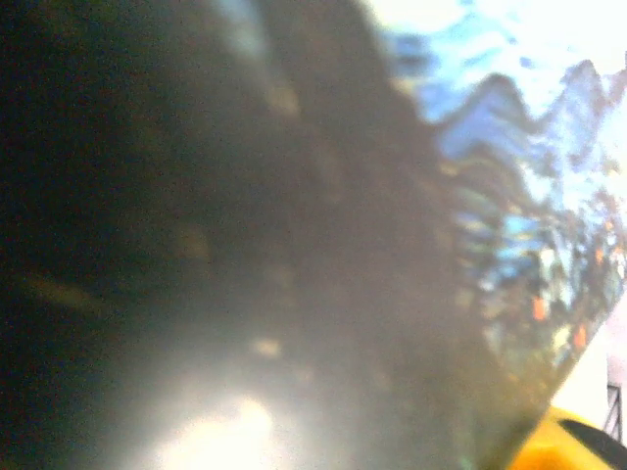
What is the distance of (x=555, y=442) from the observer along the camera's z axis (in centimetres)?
5.9

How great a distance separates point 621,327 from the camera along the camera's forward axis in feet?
1.64

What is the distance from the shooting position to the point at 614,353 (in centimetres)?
51.1

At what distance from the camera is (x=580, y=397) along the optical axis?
0.37 metres

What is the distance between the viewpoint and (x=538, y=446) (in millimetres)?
58

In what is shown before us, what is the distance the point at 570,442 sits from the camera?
0.191ft

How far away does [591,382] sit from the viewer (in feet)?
1.31
